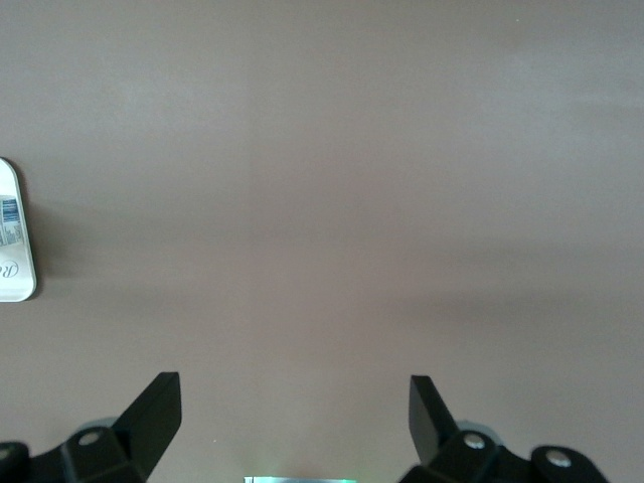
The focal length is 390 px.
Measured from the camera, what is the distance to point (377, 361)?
0.623m

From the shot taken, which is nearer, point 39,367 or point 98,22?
point 98,22

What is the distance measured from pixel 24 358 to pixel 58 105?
1.348ft

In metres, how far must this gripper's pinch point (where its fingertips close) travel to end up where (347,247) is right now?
0.423

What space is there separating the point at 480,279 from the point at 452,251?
64 mm

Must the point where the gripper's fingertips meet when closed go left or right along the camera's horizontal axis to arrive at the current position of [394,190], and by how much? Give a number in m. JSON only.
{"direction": "right", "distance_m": 0.112}

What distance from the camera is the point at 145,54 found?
20.68 inches

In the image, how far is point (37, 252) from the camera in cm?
59.0

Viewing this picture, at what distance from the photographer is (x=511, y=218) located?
1.864 ft

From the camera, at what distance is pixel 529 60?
51.9 centimetres

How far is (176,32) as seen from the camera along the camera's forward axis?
1.701 feet

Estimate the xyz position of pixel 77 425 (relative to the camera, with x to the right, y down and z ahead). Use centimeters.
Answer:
(-42.1, 31.1, 65.9)

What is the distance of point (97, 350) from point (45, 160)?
30.4 cm

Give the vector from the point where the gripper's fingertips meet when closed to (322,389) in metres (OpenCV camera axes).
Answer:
(0.008, 0.181, 0.473)

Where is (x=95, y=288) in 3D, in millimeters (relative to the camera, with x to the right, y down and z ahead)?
(-358, 71, 603)

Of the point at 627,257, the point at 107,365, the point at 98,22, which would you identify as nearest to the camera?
the point at 98,22

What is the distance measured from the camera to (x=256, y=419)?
2.137 ft

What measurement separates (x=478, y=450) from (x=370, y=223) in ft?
1.577

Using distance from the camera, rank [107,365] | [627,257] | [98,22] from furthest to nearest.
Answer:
1. [107,365]
2. [627,257]
3. [98,22]

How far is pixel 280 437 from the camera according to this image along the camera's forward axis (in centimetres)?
65.9

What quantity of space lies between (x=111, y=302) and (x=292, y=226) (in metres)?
0.312

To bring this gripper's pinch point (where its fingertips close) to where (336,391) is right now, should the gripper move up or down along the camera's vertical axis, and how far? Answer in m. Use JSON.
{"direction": "down", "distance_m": 0.184}

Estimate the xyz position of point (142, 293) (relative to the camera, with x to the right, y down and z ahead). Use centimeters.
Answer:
(-28.3, 7.8, 60.3)

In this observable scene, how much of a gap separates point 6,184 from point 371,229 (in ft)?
1.749

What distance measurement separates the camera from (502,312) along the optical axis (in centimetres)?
60.1

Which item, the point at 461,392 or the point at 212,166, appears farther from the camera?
the point at 461,392

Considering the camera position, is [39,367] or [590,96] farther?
[39,367]
